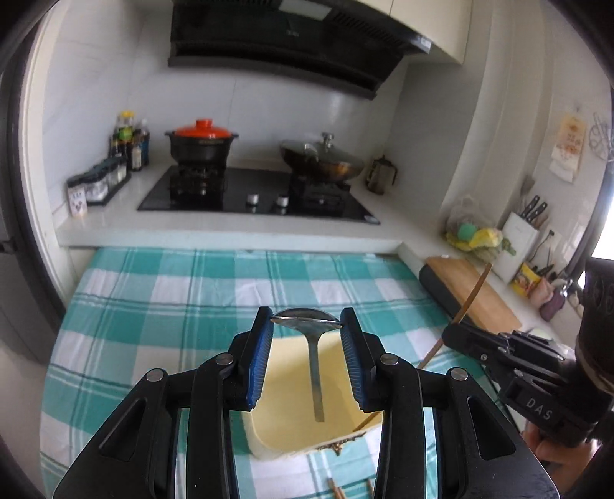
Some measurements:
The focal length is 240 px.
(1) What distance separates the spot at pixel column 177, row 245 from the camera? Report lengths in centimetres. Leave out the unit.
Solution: 50.4
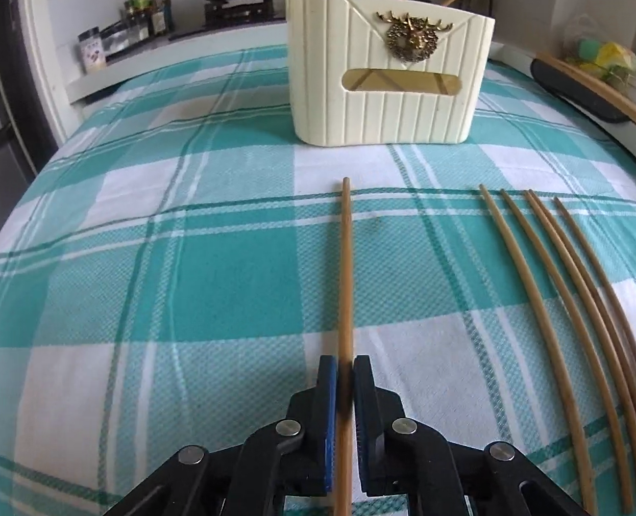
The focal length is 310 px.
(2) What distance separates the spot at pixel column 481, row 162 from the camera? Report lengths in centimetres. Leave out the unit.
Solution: 23.8
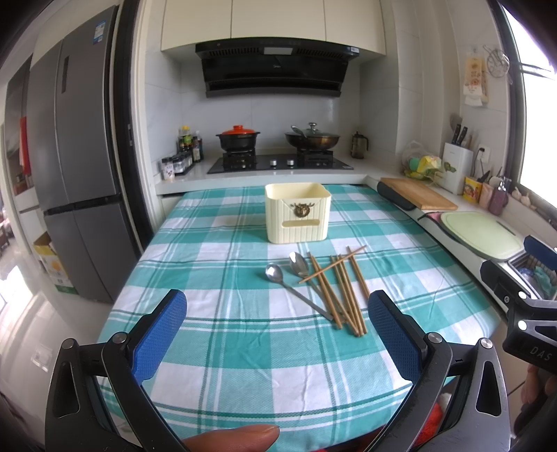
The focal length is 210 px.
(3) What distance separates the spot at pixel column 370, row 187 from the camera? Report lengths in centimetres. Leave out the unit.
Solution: 97.7
